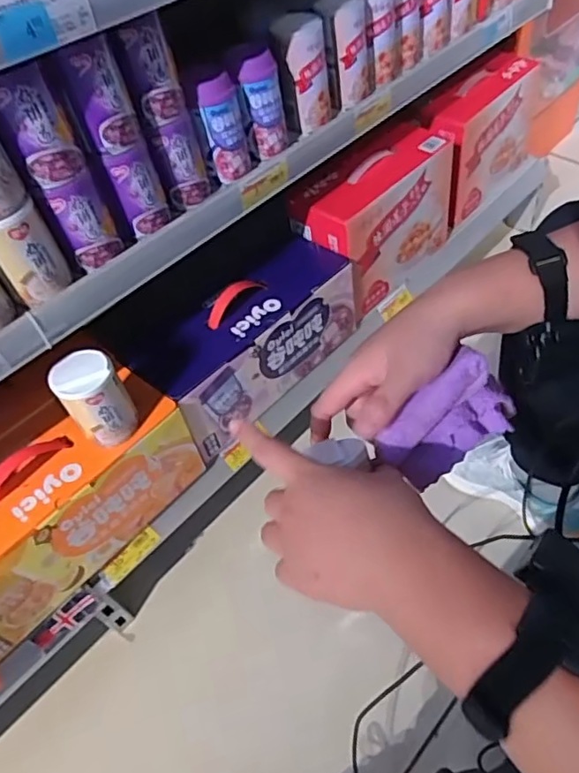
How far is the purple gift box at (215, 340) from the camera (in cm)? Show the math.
Edges: (160, 392), (332, 251)
True size ≈ 32.4 cm
Size in the image = √((332 - 160)² + (392 - 251)²) = 222 px
Focal length ≈ 570 px
Depth = focal length × true size / size in the image = 570 × 32.4 / 222 = 83.2 cm
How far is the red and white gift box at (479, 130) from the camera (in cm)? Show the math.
Edges: (533, 59), (450, 228)
True size ≈ 34.7 cm
Size in the image = √((533 - 450)² + (228 - 59)²) = 188 px
Depth = focal length × true size / size in the image = 570 × 34.7 / 188 = 105.2 cm
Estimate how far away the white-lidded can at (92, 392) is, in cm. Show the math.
Edges: (66, 356), (127, 440)
True size ≈ 11.5 cm
Size in the image = √((127 - 66)² + (440 - 356)²) = 104 px
Depth = focal length × true size / size in the image = 570 × 11.5 / 104 = 63.0 cm
